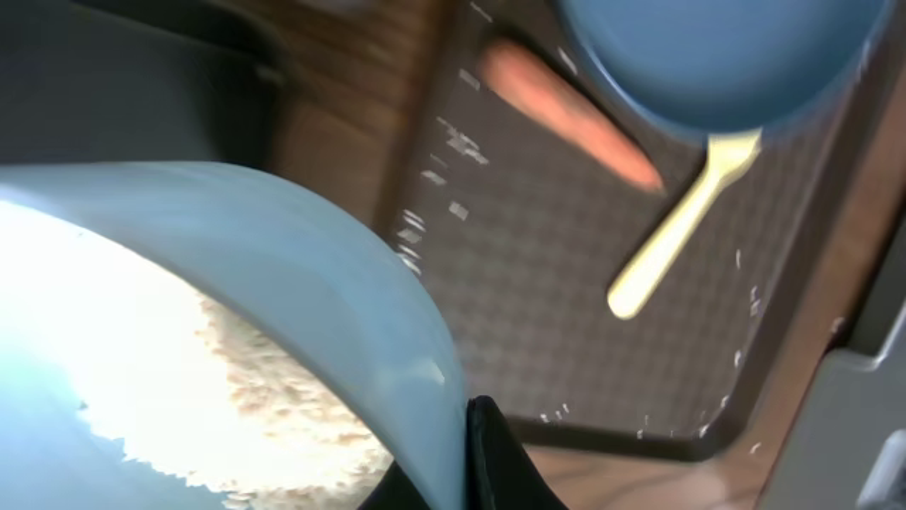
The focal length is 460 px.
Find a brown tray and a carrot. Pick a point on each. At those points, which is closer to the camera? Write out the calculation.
Brown tray: at (520, 228), depth: about 27.1 cm
Carrot: at (517, 75), depth: about 22.7 cm
Compare the depths: 22.7 < 27.1
Closer to the camera: carrot
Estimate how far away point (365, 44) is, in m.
0.229
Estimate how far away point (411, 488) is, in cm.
6.1
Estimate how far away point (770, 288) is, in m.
0.330
